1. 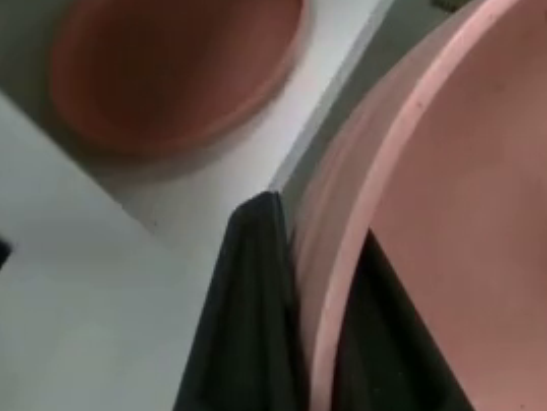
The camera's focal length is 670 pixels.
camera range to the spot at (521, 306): 165 mm.
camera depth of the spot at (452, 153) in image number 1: 145 mm.
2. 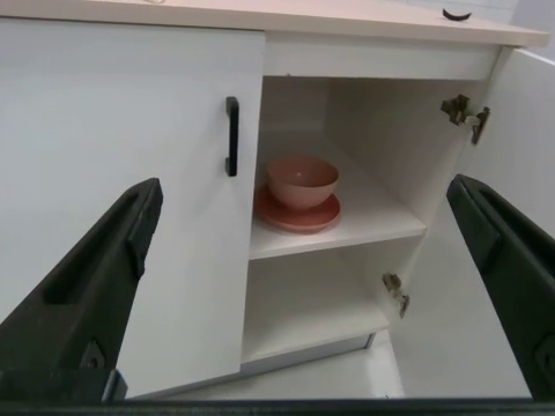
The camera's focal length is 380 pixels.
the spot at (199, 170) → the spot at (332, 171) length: 340 mm.
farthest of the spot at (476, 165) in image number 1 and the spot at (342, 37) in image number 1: The spot at (342, 37) in image number 1.
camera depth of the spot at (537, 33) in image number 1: 131 mm.
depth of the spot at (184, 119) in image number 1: 374 mm.
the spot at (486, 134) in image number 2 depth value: 614 mm.
